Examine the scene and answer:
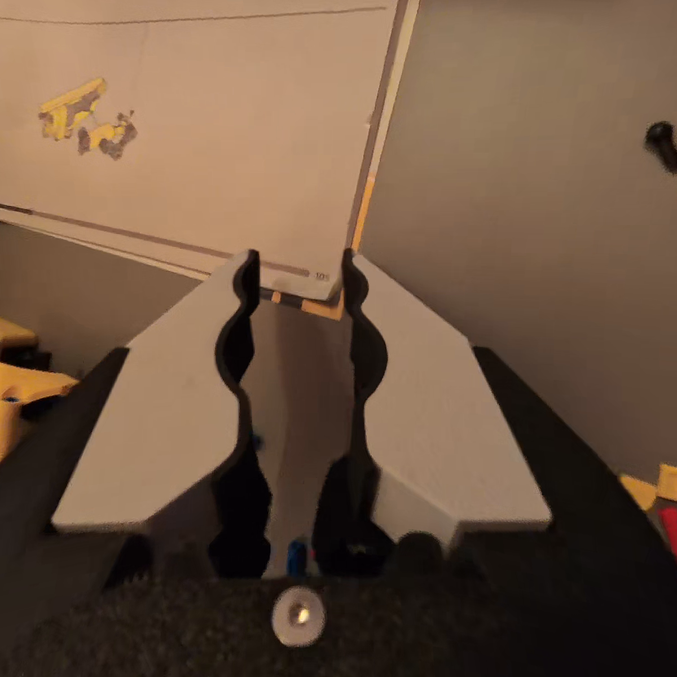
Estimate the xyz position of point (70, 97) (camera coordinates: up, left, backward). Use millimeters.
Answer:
(112, 125, -193)

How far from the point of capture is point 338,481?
160 mm

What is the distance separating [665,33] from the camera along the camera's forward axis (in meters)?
0.120

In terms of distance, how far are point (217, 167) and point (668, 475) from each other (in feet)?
0.564

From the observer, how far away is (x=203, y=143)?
17.2 cm

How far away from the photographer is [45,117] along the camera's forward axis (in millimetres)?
198

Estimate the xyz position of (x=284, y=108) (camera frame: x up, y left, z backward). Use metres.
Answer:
(0.085, 0.021, -0.159)

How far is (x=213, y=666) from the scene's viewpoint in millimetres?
48

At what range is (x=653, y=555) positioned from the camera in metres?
0.065

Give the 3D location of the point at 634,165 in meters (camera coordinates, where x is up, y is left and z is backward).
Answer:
(0.047, -0.079, -0.125)

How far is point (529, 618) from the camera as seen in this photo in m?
0.054

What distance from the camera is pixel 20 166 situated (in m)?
0.205

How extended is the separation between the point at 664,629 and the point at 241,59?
19.1 cm

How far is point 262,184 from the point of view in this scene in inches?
6.44
